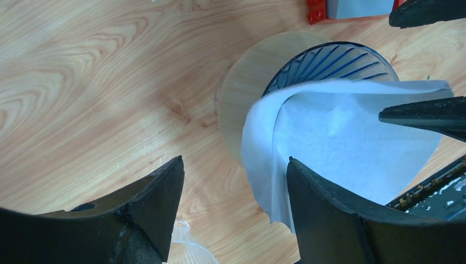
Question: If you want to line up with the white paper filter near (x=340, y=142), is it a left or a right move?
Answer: Right

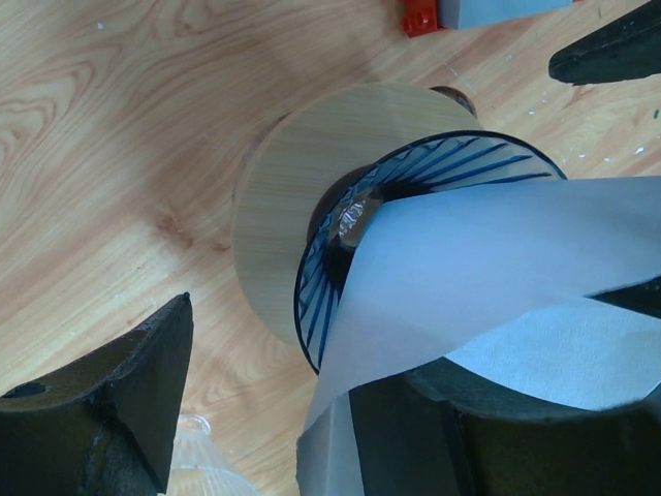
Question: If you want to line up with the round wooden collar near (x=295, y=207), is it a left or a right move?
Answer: Right

